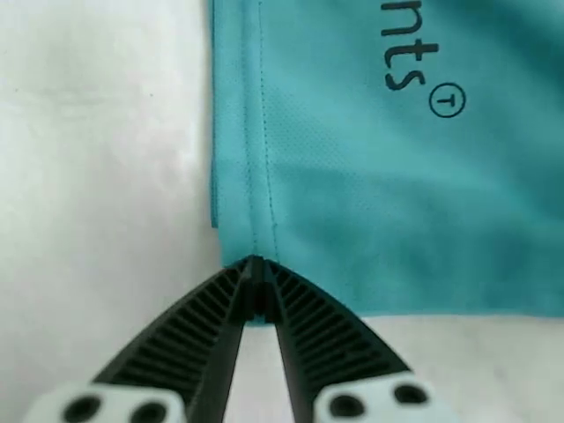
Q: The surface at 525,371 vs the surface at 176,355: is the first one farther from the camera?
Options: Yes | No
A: Yes
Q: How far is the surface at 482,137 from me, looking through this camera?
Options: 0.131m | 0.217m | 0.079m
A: 0.131m
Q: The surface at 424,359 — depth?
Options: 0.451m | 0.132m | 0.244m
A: 0.132m
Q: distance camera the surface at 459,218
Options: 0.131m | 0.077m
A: 0.131m
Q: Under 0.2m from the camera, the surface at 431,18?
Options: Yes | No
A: Yes
